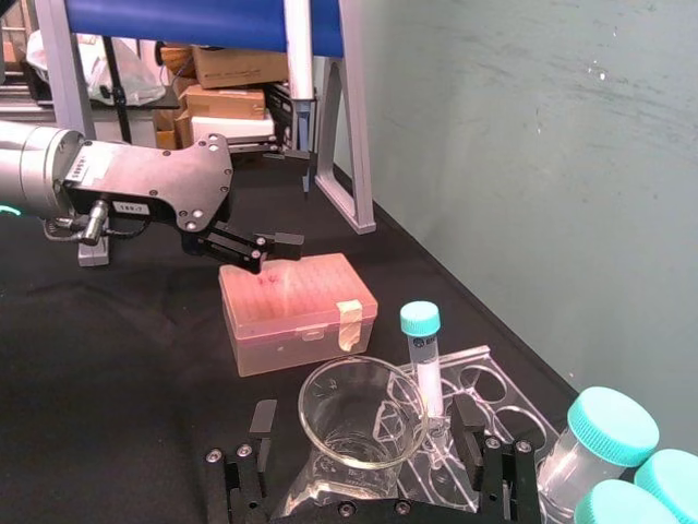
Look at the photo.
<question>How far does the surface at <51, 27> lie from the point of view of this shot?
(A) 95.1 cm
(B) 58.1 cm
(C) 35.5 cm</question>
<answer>(C)</answer>
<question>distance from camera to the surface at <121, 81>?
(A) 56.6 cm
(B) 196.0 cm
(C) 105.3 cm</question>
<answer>(C)</answer>
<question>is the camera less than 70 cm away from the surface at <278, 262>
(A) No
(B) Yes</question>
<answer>(B)</answer>
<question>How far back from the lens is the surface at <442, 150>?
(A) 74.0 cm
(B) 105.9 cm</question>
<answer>(B)</answer>
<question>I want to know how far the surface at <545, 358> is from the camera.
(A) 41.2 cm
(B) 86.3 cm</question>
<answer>(B)</answer>
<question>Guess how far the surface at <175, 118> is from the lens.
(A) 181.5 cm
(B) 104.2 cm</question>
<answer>(A)</answer>
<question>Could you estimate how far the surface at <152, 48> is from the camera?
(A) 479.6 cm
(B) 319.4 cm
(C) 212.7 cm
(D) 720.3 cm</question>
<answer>(C)</answer>
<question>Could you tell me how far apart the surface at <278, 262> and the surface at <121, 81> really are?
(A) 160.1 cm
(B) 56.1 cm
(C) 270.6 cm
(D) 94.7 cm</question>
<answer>(D)</answer>
